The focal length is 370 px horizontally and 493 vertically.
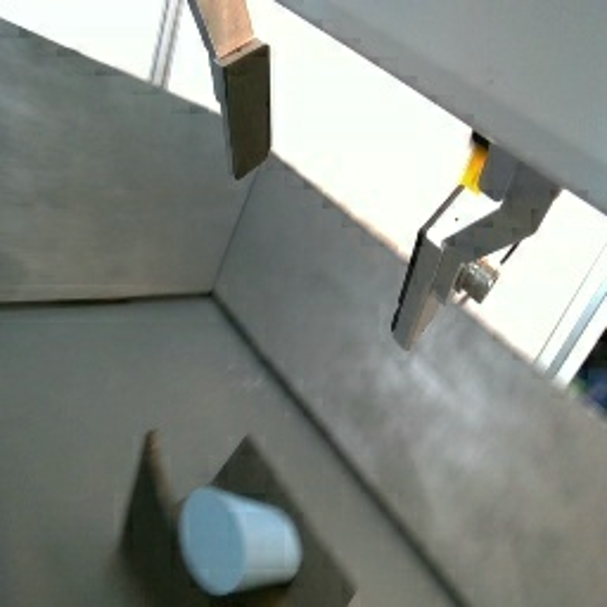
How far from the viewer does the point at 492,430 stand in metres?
0.383

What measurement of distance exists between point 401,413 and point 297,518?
17.4 centimetres

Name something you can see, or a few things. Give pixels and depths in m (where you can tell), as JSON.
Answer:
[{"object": "grey worktop", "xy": [96, 214], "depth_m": 0.398}, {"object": "dark fixture", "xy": [167, 487]}]

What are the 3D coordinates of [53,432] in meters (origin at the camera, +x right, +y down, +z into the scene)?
(-0.181, 0.071, 0.274)

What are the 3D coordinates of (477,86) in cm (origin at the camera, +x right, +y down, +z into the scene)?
(3.2, -2.9, 6.5)

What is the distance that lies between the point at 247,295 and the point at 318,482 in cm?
21.4

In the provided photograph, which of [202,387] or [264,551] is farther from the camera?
[202,387]

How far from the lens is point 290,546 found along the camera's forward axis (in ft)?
0.799

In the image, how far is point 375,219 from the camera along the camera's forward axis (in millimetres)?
606

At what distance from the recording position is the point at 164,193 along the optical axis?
465 mm

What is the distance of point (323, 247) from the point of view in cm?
51.2

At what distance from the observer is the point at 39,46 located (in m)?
0.371

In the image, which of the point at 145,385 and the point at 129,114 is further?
the point at 129,114

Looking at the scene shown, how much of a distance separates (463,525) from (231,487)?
0.224m

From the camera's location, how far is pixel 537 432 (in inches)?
14.81

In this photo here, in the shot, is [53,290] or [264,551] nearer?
[264,551]

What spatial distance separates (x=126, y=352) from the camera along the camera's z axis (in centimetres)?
36.7

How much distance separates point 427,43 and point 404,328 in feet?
0.239
